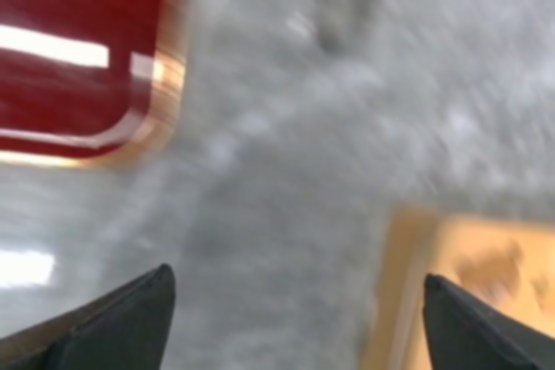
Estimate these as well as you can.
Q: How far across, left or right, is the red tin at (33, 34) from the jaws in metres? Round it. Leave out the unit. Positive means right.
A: -0.11
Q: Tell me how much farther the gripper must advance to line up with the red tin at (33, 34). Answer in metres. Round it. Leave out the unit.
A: 0.10
